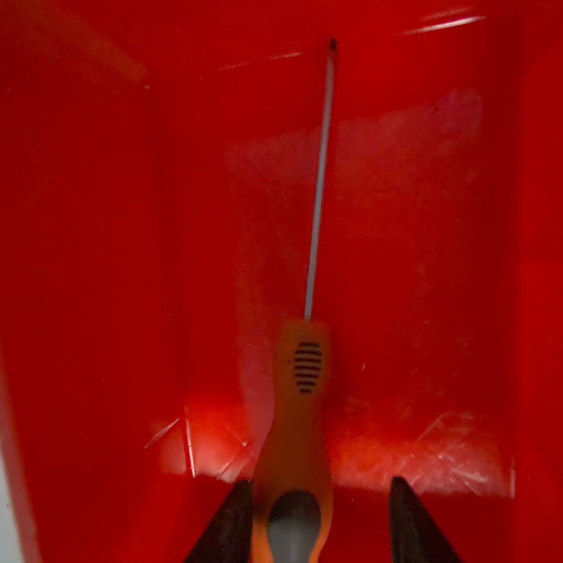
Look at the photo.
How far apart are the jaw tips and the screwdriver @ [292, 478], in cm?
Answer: 1.1 cm
